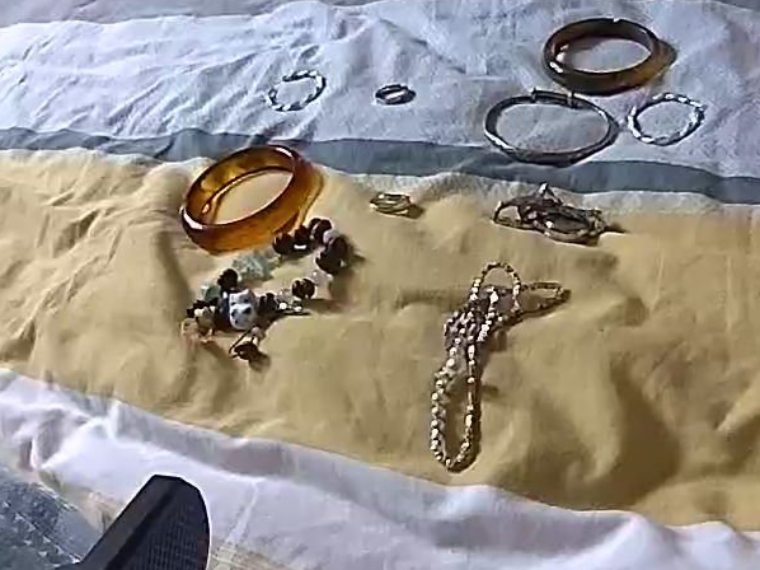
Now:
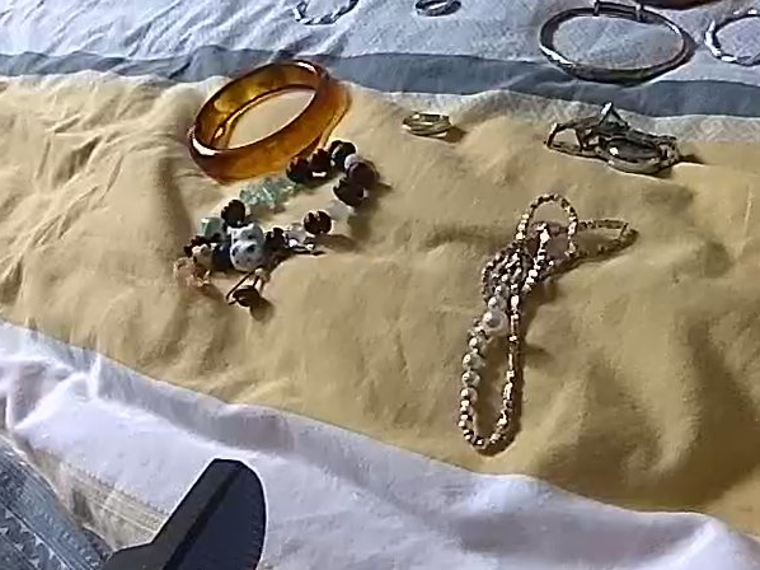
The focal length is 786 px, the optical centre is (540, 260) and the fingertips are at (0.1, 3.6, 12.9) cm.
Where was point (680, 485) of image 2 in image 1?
[609, 489]
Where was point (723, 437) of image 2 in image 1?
[642, 451]
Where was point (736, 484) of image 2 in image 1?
[655, 487]
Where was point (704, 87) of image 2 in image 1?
[626, 166]
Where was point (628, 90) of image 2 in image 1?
[561, 171]
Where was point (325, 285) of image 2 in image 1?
[313, 340]
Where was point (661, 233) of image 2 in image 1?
[589, 291]
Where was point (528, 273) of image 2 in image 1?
[481, 327]
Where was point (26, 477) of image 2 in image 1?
[58, 508]
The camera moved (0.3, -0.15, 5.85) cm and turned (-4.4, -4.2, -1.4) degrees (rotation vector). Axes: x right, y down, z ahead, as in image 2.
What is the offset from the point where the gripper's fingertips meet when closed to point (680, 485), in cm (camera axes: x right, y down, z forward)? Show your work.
Same point in image 1: (609, 489)
Lens distortion: small
Without the rotation = (609, 489) rotated by (4.4, 4.2, 1.4) degrees = (661, 429)
Shift in y = 429 - 485 = -56 px
Pixels from centre = 429 - 260 = 169 px
Depth = (focal length × move down - pixels from centre × move ahead) / shift = (786 × (-0.15) - 169 × 5.85) / (-56) = (-117.9 - 988.65) / (-56) = -1106.55 / (-56) = 19.8 cm
Right of the camera ≈ 3.7 cm
Down from the camera ≈ 5.9 cm
Offset = (right, down, depth) - fingertips = (3.7, 5.9, 19.8) - (0.1, 3.6, 12.9) = (3.6, 2.3, 6.9) cm
If I closed now, would that point be between the fingertips? no
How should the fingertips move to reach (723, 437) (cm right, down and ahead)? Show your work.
Same point in image 1: (642, 451)
Lens distortion: small
Without the rotation = (642, 451) rotated by (4.4, 4.2, 1.4) degrees = (695, 393)
Shift in y = 393 - 437 = -44 px
Pixels from centre = 393 - 260 = 133 px
Depth = (focal length × move down - pixels from centre × move ahead) / shift = (786 × (-0.15) - 133 × 5.85) / (-44) = (-117.9 - 778.05) / (-44) = -895.95 / (-44) = 20.4 cm
Right of the camera ≈ 4.9 cm
Down from the camera ≈ 4.7 cm
Offset = (right, down, depth) - fingertips = (4.9, 4.7, 20.4) - (0.1, 3.6, 12.9) = (4.8, 1.1, 7.5) cm
If I closed now, would that point be between the fingertips? no
